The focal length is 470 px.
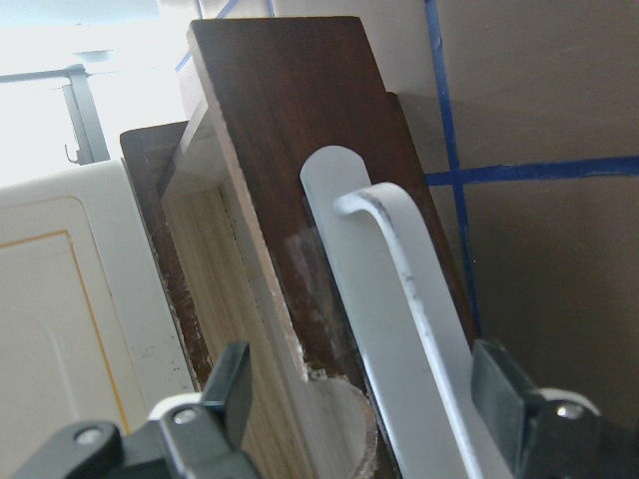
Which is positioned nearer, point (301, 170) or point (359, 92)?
point (301, 170)

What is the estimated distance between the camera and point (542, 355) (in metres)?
0.315

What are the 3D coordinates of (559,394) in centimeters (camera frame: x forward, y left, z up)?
(11.7, -5.8, -4.0)

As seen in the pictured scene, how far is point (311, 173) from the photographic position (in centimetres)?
17.9

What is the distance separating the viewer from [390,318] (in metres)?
0.171

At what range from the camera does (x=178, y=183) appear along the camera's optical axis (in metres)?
0.281

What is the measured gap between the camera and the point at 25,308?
24.4cm

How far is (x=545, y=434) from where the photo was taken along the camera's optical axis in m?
0.092

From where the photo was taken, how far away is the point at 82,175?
266mm

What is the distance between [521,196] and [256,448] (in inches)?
9.86

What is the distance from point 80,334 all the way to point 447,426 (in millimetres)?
196

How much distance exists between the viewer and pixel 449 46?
0.307 metres

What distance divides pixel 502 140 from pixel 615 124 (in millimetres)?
69

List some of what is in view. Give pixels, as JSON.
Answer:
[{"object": "long white bar handle", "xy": [399, 300]}]

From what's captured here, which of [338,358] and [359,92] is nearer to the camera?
[338,358]

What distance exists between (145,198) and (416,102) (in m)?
0.204

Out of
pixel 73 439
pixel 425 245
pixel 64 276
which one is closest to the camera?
pixel 73 439

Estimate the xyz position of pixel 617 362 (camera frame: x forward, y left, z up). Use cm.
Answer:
(26.8, -16.7, -7.2)
